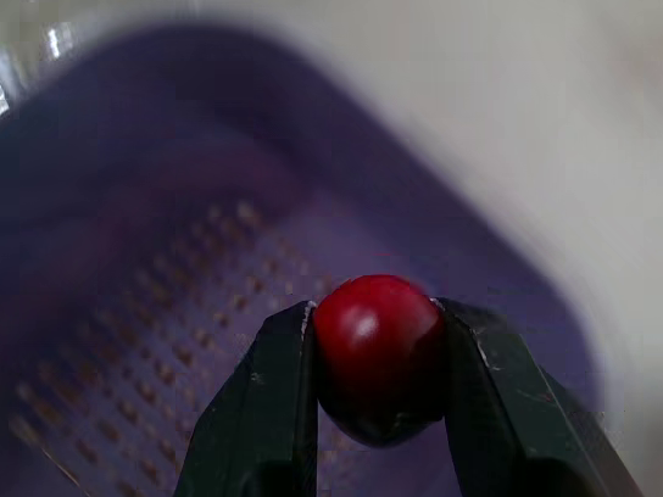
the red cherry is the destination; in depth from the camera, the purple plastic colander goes closer
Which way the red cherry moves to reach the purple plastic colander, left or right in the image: left.
